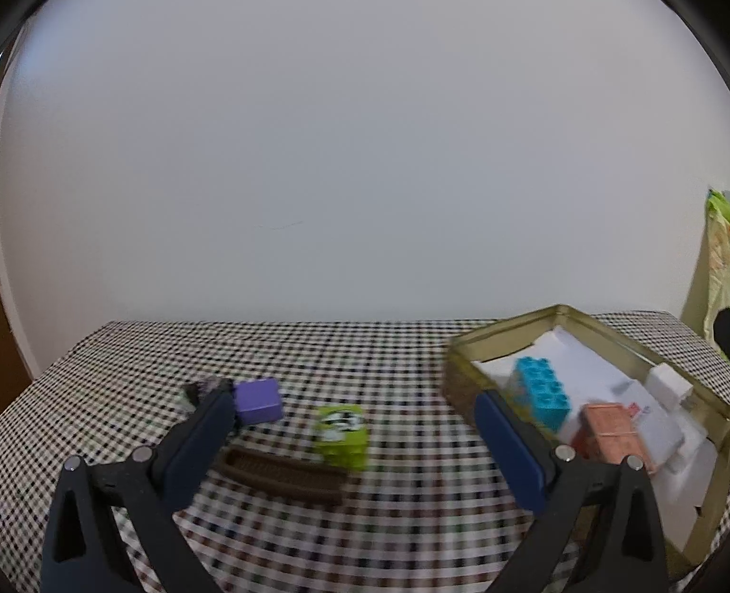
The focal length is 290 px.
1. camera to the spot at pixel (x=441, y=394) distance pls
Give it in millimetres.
242 millimetres
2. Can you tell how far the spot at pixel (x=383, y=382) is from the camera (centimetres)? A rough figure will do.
26 centimetres
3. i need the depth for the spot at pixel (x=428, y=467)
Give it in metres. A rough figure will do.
0.17 metres
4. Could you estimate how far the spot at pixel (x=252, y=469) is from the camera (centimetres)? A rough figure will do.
16 centimetres
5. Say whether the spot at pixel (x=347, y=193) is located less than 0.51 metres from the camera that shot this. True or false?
true
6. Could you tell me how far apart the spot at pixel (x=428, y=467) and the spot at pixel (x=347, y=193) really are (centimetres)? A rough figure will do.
30 centimetres
